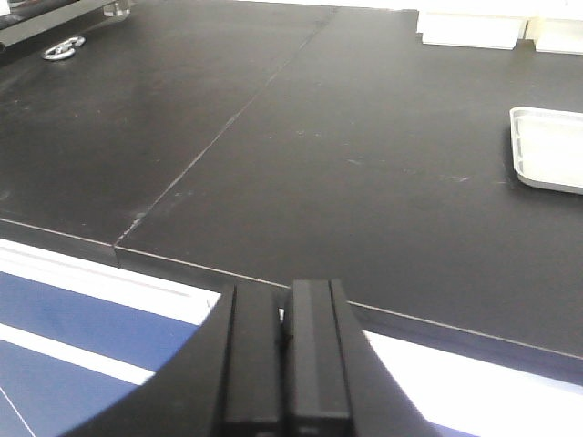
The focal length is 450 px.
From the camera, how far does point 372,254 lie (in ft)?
1.062

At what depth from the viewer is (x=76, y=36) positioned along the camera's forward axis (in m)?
0.755

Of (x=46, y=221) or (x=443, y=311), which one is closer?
(x=443, y=311)

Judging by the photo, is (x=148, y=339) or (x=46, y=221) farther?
(x=148, y=339)

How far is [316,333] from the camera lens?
9.3 cm

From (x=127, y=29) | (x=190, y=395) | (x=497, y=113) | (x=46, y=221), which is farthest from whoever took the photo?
(x=127, y=29)

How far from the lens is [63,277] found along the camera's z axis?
40.6 centimetres

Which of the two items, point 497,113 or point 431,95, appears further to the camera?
point 431,95

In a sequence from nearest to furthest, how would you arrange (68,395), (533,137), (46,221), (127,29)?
1. (46,221)
2. (533,137)
3. (68,395)
4. (127,29)

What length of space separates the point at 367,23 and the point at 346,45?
0.424ft

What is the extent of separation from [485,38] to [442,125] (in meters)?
0.277

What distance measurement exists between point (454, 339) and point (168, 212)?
0.233 metres

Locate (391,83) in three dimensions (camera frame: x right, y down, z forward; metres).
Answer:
(0.139, -0.147, 0.571)

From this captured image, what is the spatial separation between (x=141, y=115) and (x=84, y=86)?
13.5 centimetres

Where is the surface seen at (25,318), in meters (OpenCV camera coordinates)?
(-0.302, 0.141, 0.532)

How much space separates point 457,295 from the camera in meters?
0.291

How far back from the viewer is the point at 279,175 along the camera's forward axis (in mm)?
410

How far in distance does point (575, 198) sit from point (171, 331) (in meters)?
0.382

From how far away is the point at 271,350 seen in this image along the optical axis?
0.091 metres

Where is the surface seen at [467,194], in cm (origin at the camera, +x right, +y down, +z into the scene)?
(15.5, -0.4, 37.6)

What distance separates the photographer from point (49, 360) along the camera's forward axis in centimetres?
58.5

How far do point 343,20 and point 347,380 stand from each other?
82.2 centimetres

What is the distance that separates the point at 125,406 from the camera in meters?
0.069
